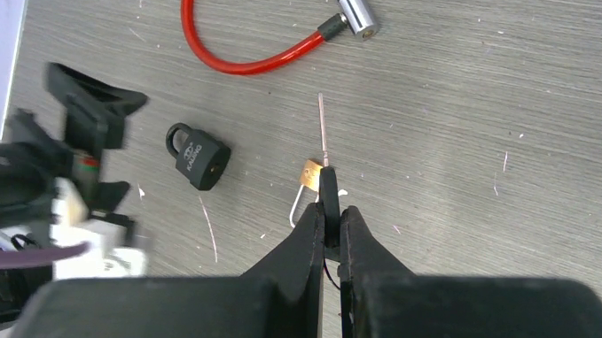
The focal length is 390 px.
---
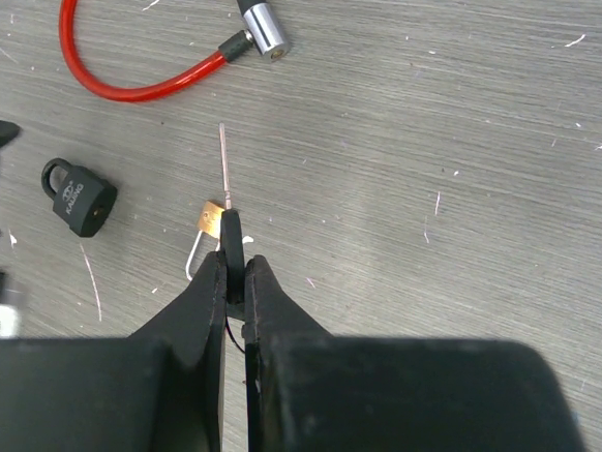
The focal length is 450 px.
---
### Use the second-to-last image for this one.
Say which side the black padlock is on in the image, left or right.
Left

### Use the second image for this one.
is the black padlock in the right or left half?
Left

